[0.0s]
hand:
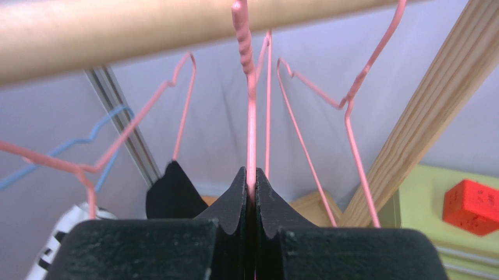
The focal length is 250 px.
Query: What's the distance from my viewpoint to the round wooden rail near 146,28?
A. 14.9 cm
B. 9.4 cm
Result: B. 9.4 cm
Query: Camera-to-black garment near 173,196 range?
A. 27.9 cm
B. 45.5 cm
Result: A. 27.9 cm
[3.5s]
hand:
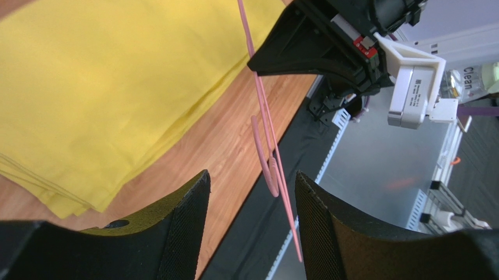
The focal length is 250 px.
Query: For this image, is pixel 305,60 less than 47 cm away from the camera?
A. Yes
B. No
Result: A. Yes
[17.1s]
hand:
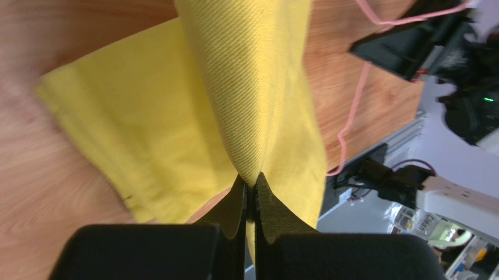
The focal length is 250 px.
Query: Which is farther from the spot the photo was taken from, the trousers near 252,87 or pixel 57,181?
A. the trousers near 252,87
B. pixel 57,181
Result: B. pixel 57,181
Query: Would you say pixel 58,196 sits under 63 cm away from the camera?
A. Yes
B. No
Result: A. Yes
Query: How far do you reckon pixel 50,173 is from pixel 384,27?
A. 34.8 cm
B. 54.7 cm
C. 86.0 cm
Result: B. 54.7 cm
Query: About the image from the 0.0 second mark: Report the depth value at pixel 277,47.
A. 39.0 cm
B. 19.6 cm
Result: A. 39.0 cm
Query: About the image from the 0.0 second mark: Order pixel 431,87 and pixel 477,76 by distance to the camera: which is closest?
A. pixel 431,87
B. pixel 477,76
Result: B. pixel 477,76
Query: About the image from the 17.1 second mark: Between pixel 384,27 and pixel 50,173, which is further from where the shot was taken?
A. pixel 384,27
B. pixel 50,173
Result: A. pixel 384,27
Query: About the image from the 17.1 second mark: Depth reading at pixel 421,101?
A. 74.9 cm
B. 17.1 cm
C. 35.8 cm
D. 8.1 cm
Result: A. 74.9 cm
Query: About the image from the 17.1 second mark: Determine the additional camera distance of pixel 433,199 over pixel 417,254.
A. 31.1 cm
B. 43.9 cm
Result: B. 43.9 cm
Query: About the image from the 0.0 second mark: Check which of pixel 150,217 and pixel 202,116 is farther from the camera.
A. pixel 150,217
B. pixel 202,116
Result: B. pixel 202,116
